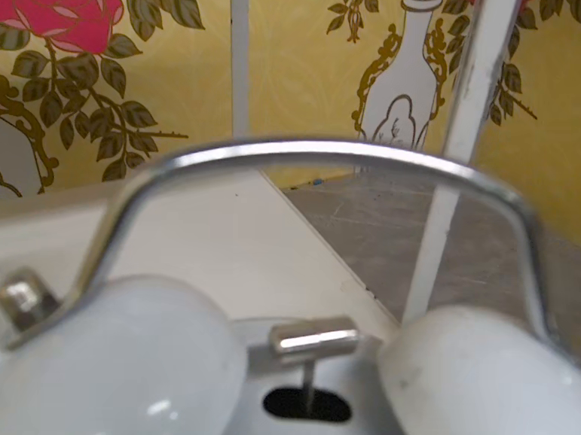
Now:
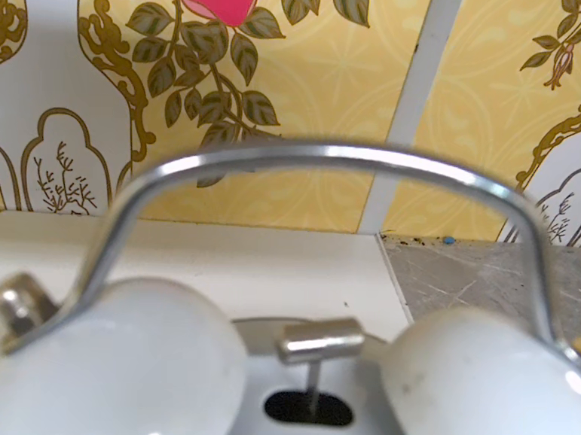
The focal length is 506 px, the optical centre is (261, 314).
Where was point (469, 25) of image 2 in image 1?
[278, 10]
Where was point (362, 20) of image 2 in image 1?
[198, 25]
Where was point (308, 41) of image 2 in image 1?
[161, 50]
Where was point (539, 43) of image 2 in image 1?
[333, 10]
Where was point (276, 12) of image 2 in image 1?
[130, 34]
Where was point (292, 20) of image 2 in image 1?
[144, 38]
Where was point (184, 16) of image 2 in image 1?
[57, 55]
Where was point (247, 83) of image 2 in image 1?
[122, 96]
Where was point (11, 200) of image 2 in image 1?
out of view
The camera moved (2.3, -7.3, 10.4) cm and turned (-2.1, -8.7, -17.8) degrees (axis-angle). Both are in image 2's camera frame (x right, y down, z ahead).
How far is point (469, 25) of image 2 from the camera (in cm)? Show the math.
In image 1: (278, 10)
Lens distortion: small, but non-square pixels can throw off triangulation
Estimated depth ≈ 45.2 cm
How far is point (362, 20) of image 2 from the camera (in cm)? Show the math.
In image 1: (198, 25)
Lens distortion: small, but non-square pixels can throw off triangulation
Estimated depth ≈ 43.7 cm
